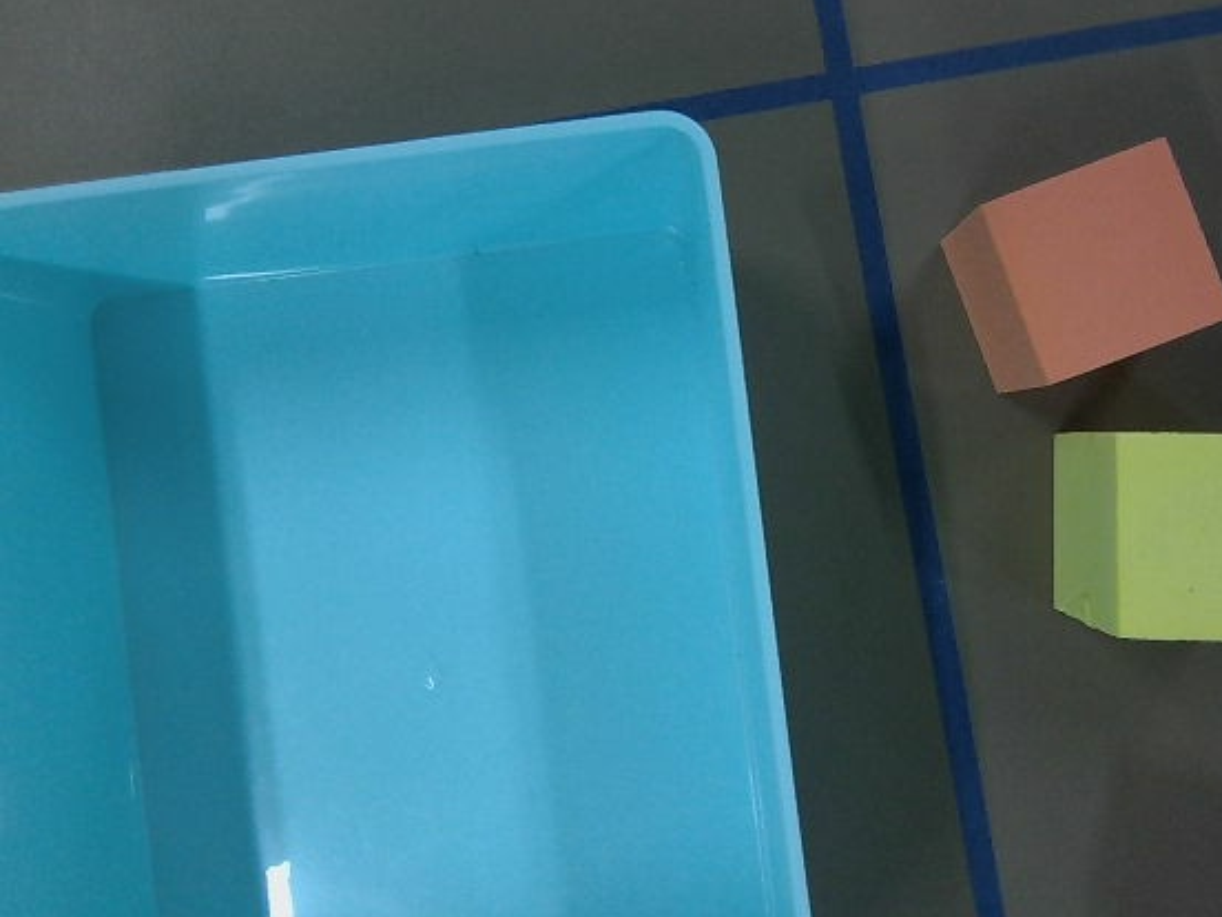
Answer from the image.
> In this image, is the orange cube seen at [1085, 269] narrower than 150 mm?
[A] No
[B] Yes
[B]
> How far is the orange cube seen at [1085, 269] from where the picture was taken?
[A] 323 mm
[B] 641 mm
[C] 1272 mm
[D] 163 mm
[A]
